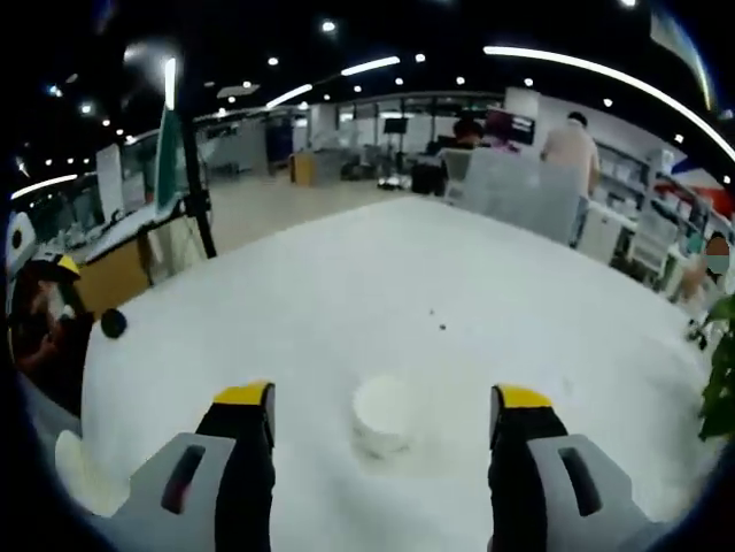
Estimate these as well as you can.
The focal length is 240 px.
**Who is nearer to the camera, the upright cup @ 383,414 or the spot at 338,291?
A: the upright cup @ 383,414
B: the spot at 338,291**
A

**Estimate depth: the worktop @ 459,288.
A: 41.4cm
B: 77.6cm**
A

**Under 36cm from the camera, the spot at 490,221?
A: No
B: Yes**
A

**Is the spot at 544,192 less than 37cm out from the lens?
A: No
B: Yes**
A

